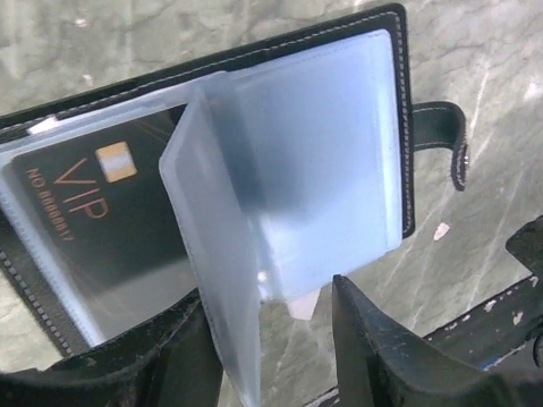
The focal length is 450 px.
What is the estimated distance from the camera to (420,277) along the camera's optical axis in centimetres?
23.5

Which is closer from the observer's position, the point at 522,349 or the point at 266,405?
the point at 266,405

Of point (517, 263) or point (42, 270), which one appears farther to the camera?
point (517, 263)

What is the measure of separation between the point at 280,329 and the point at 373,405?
135 mm

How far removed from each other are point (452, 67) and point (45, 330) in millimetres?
189

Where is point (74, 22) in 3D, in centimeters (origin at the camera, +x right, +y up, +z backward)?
(-5.4, 5.0, -12.8)

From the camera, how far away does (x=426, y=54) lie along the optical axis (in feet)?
0.590

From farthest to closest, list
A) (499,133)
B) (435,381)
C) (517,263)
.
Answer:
(517,263), (499,133), (435,381)

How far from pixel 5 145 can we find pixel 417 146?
15.4 cm

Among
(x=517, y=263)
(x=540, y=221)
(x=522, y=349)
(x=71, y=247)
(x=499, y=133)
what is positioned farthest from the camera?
(x=522, y=349)

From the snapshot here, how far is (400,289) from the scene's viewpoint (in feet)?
0.763

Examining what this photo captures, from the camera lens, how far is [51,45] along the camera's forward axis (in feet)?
0.422

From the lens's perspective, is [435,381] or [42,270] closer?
[435,381]

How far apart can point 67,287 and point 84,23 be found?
0.081m

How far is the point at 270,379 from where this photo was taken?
0.718 ft

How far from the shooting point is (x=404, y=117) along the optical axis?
0.181 metres

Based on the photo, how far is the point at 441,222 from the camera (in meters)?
0.225

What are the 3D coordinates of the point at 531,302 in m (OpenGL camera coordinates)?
(0.182, -0.069, -0.296)

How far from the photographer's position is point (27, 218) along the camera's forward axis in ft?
0.439

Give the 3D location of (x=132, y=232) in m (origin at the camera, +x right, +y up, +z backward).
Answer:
(-0.045, -0.010, -0.148)

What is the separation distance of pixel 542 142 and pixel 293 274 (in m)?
0.159

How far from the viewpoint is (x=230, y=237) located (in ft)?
0.431
